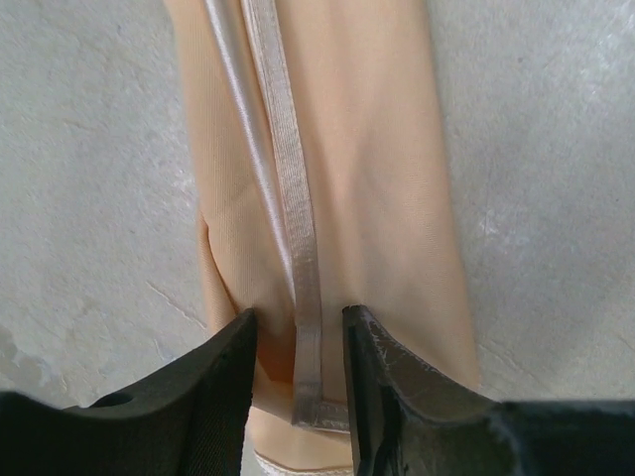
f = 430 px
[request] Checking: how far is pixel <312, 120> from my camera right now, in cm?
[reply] 12.8
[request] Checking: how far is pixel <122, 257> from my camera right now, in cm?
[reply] 16.4
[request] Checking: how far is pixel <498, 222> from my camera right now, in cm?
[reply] 13.9
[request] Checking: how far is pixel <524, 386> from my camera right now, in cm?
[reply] 16.1
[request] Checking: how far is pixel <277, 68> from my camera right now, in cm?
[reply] 12.4
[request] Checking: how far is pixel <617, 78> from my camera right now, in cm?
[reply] 11.9
